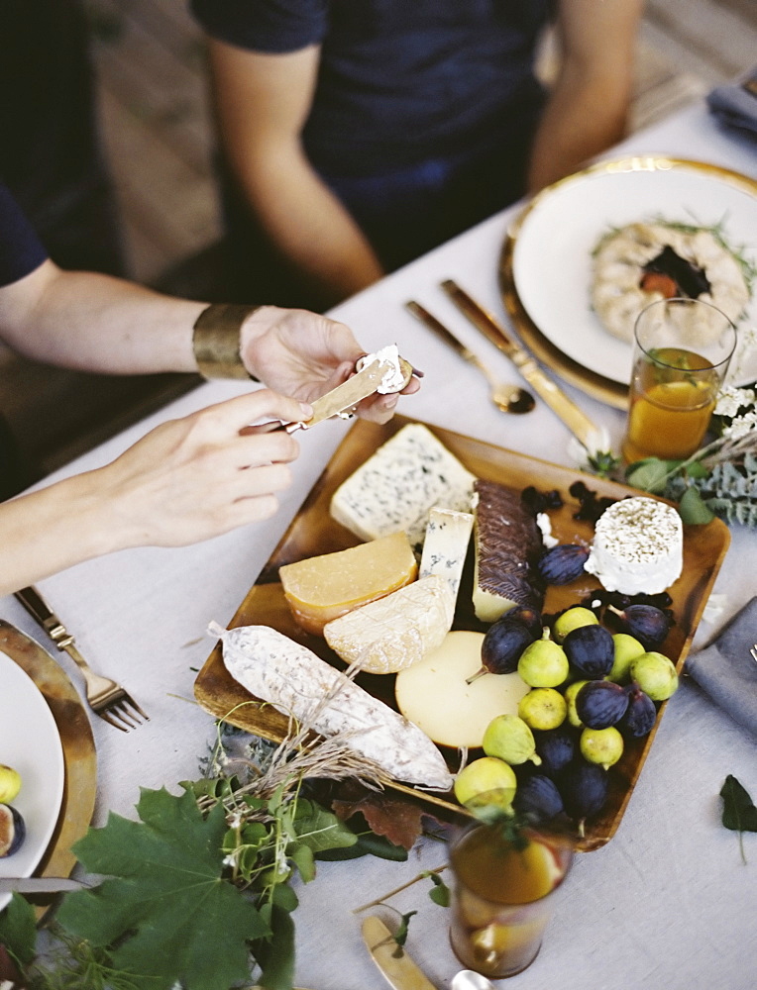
Q1. Determine whether the drinking glass with amber liquid at (676, 377) is narrower than 40 millimetres.
(a) No
(b) Yes
A1. a

Q2. what depth is the gold fork at (94, 682) at
(a) 974 millimetres
(b) 533 millimetres
A2. a

Q3. how far apart the gold fork at (94, 682) and the drinking glass with amber liquid at (676, 377)
(a) 502 millimetres
(b) 270 millimetres
A3. a

